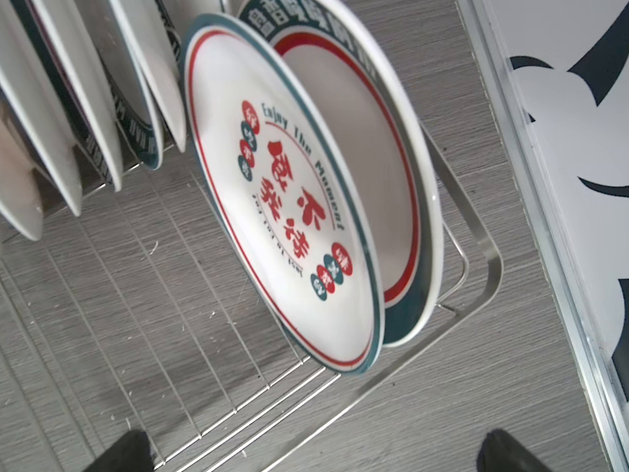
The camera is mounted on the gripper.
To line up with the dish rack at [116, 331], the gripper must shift left.
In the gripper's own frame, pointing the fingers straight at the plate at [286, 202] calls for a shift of 0.015 m to the left and 0.021 m up.
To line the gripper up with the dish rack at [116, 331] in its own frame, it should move 0.163 m to the left and 0.100 m down.
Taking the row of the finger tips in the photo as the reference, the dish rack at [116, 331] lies above it.
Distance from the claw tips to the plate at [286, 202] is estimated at 0.124 m.
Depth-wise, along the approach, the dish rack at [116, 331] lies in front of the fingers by 0.169 m.
